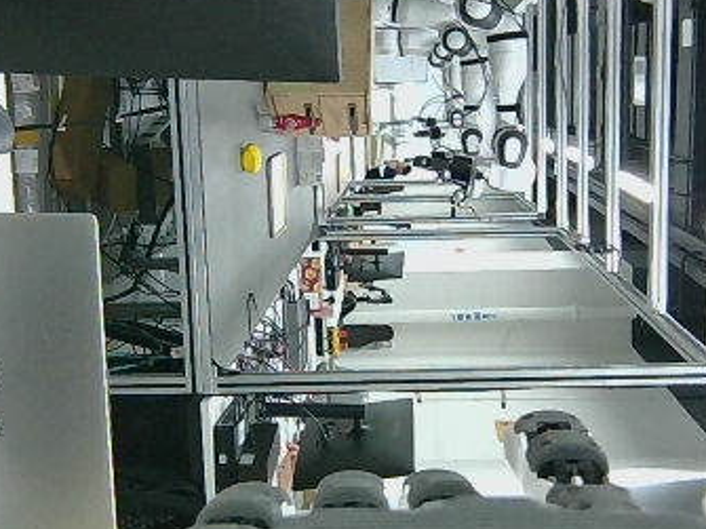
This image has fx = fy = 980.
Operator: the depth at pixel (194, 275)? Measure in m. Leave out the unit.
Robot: 1.888
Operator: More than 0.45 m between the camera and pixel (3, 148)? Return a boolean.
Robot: true
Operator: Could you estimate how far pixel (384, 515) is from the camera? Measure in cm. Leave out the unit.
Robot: 10.8
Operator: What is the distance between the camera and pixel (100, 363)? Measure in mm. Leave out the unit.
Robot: 881
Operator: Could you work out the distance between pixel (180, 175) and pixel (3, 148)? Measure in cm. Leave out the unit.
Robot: 84.8
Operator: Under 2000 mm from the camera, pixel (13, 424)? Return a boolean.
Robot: true
